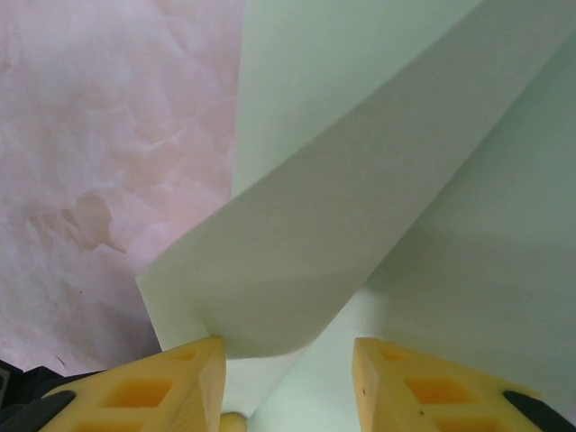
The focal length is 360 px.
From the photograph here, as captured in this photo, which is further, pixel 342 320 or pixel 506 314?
pixel 342 320

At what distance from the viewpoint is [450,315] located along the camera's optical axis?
0.281ft

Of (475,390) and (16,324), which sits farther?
(16,324)

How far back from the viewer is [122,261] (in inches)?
5.96

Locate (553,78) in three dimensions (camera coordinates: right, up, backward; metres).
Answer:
(0.048, 0.025, -0.063)

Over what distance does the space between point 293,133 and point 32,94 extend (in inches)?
4.91

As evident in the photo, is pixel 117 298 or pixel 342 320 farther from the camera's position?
pixel 117 298

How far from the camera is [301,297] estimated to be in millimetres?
93

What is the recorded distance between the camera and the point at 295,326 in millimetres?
98

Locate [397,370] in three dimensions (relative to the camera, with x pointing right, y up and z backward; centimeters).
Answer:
(2.2, -3.1, -7.1)

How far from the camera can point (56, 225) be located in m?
0.171

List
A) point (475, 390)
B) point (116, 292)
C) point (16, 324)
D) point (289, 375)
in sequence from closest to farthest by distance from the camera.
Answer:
point (475, 390)
point (289, 375)
point (116, 292)
point (16, 324)

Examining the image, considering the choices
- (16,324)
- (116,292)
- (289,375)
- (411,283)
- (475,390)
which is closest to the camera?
(475,390)

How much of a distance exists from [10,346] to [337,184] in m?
0.307

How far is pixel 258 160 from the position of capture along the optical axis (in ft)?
0.329

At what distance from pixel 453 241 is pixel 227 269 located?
0.186 ft

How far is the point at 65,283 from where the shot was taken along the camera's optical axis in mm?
185

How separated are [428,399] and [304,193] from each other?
0.052 meters

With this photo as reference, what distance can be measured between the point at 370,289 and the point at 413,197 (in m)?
0.029

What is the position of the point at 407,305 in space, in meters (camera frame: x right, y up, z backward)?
(0.031, -0.023, -0.091)

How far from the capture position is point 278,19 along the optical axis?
0.085 meters

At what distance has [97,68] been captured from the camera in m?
0.122
